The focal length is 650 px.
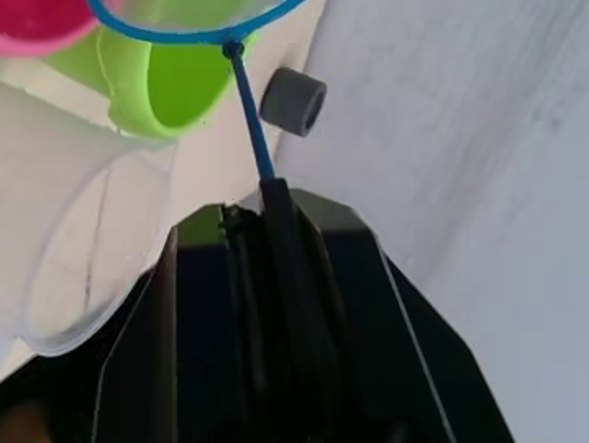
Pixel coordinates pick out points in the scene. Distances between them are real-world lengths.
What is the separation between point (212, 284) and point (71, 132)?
0.173 meters

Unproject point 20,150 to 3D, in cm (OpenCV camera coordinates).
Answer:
(-9.5, -2.5, 21.1)

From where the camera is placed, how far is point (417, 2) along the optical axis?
0.748m

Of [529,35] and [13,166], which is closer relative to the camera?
[13,166]

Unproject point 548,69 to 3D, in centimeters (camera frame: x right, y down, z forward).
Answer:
(27.3, -16.6, 73.2)

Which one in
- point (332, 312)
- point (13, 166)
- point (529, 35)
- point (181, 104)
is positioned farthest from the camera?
point (529, 35)

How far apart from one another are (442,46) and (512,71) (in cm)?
8.2

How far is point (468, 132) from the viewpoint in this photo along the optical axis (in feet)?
2.623

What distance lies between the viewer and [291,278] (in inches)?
2.73

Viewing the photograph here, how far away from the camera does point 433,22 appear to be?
0.756 m

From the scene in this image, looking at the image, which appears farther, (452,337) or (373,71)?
(373,71)

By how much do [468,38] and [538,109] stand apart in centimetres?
11.1

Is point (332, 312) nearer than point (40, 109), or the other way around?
point (332, 312)

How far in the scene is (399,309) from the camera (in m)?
0.067

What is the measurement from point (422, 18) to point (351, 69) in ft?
0.345

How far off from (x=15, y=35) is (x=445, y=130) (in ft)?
2.298

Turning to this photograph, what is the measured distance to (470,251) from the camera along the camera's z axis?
85.5 cm

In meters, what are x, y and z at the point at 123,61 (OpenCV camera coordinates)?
(-0.064, -0.060, 0.234)

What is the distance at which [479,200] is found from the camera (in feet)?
2.709

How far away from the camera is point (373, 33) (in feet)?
2.575

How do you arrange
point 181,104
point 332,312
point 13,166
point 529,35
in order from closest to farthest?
1. point 332,312
2. point 13,166
3. point 181,104
4. point 529,35

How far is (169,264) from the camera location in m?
0.070

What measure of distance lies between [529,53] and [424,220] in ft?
0.802
